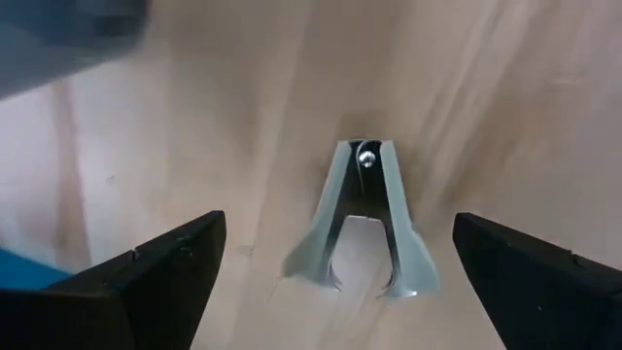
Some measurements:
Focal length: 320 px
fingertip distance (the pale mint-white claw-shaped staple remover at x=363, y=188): 17 millimetres
